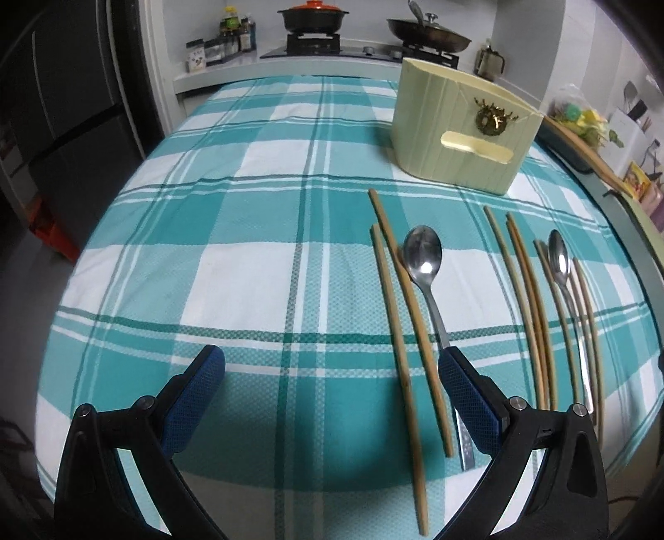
[request] How far off is the teal checked tablecloth located at (249, 257) from whoever took this picture in m? Leave out the unit.
[reply] 0.192
[request] What's the depth of the cream utensil holder located at (462, 137) in this frame in m? Leave out the unit.
[reply] 0.213
[request] What's the camera depth reading for the spot at (490, 314) in m? Leave out the unit.
[reply] 0.169
[request] Where along the depth axis is the spot at (330, 271), counting from the camera in m? Leave out the unit.
[reply] 0.187
[request] How much distance separates the camera from the spot at (388, 155) in m? Leave out the unit.
[reply] 0.288
[request] What's the distance to the spot at (262, 432) from the camera position in m? Leave out the unit.
[reply] 0.122
[request] camera to the spot at (220, 79) longer than camera to the spot at (386, 163)?
[reply] yes
[request] What is the depth value of the spot at (339, 163) in m? Leave out the unit.
[reply] 0.271
